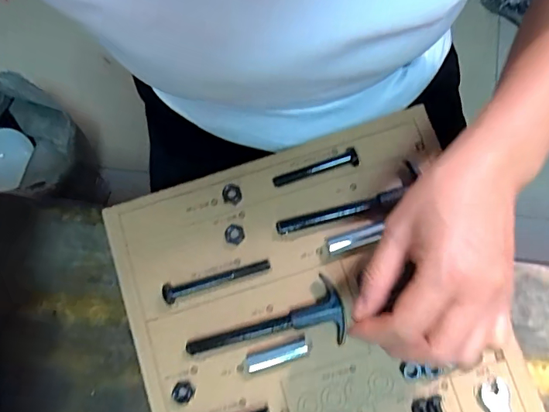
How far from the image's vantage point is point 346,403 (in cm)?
36.9

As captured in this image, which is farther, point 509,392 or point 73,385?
point 73,385

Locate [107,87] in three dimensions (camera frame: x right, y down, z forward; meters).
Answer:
(-0.438, -0.311, 1.241)

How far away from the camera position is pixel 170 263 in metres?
0.40

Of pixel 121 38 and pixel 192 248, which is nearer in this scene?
pixel 121 38

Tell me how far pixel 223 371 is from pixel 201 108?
268mm

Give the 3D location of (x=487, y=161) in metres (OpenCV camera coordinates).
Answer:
(0.134, -0.028, 0.278)

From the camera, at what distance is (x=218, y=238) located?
0.40m

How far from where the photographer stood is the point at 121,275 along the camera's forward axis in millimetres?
404

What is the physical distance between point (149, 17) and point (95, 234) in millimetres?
226

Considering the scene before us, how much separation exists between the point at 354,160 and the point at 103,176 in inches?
37.50

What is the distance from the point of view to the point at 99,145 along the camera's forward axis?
3.971 ft

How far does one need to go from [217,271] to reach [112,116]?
965 millimetres

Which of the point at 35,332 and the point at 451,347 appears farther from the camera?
the point at 35,332

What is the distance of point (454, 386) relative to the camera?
36.2 cm

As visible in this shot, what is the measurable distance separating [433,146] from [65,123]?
0.81m

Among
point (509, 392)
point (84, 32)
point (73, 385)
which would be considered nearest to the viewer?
point (509, 392)

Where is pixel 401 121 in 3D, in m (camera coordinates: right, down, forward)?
(0.114, -0.076, 0.403)

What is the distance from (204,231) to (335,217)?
11.5cm

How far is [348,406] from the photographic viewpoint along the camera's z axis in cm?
36.8

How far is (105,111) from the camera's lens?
48.52 inches

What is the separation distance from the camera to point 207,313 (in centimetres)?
39.3

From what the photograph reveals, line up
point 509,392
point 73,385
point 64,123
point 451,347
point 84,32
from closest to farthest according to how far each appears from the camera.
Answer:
point 451,347, point 509,392, point 73,385, point 64,123, point 84,32
